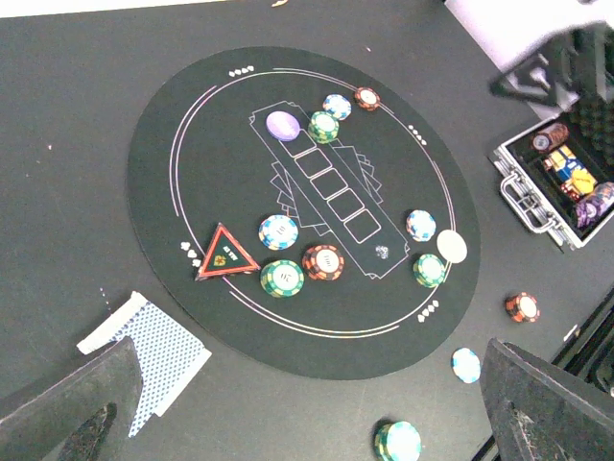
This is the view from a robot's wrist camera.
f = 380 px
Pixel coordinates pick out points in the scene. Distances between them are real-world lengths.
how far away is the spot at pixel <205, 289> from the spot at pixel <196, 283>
~1.1 centimeters

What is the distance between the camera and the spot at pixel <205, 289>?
~38.7 centimeters

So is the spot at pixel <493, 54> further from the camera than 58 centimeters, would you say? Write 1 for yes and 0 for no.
1

